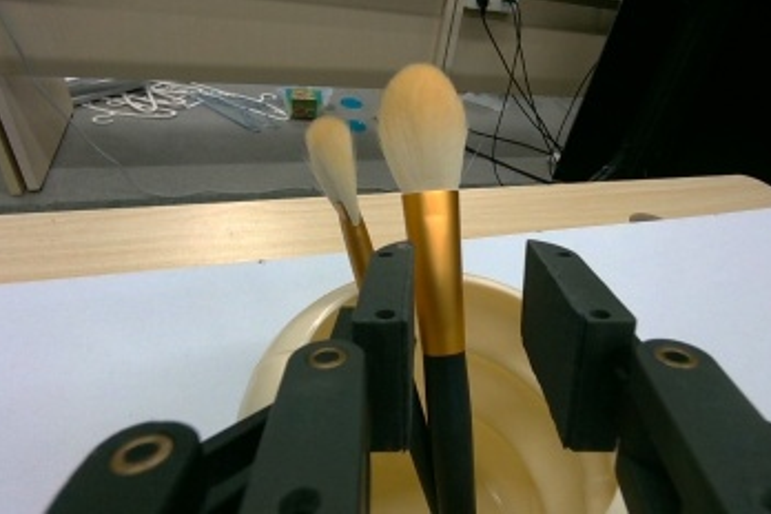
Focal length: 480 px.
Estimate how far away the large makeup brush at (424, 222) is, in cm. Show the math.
Real size ≈ 9.9 cm
Edge pixels: (421, 65), (430, 432)
Size in pixels = √((430 - 421)² + (432 - 65)²) = 367 px
Distance = focal length · real size / size in pixels = 480 · 9.9 / 367 = 12.9 cm
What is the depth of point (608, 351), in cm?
7.6
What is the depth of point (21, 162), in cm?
129.1
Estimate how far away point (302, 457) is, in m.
0.052
